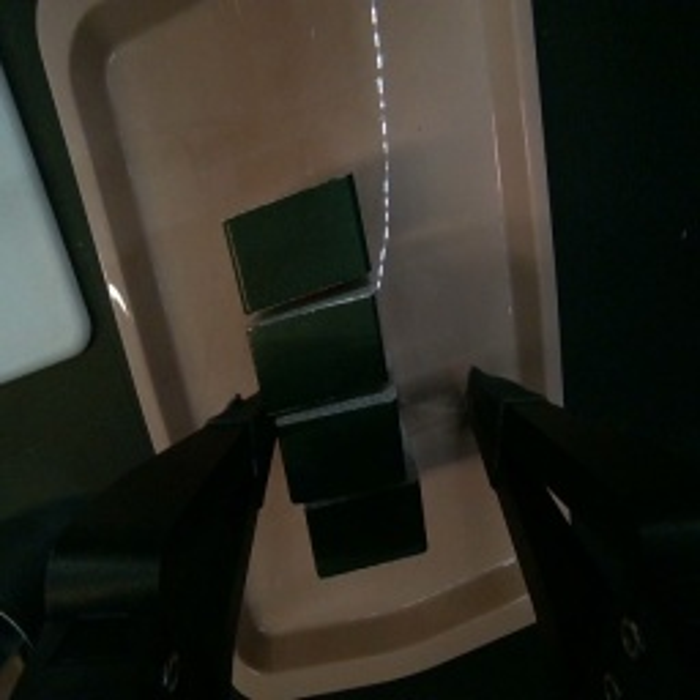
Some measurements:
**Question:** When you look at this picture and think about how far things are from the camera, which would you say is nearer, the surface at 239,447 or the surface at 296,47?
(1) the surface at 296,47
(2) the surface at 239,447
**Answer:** 2

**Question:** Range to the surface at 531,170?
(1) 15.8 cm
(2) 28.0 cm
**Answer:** 1

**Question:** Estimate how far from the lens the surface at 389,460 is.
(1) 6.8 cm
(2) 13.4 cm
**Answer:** 2

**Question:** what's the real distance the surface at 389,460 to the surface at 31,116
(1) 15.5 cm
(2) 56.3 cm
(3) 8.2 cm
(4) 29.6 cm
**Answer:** 1

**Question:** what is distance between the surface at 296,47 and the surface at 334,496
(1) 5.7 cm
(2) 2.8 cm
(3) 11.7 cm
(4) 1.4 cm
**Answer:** 3

